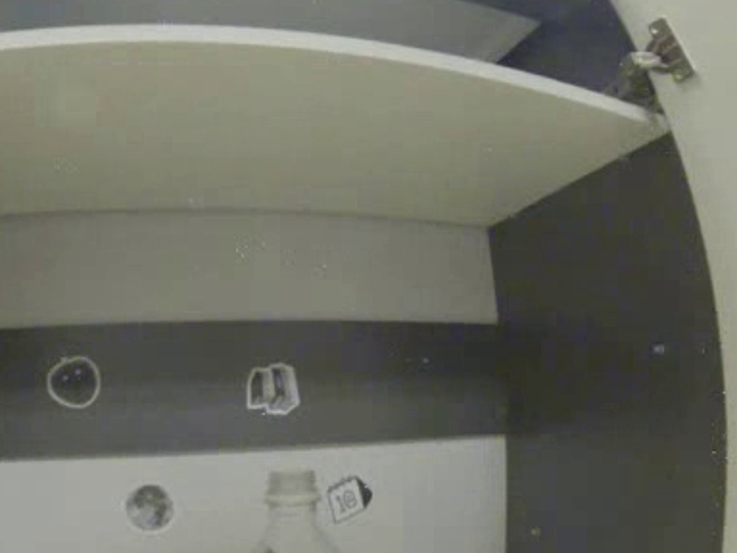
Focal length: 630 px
depth of pixel (665, 275)
=> 0.408 metres
depth of pixel (726, 250)
=> 0.347 metres
depth of pixel (20, 116)
=> 0.325 metres
depth of pixel (12, 348)
=> 0.438 metres
depth of pixel (463, 118)
=> 0.402 metres
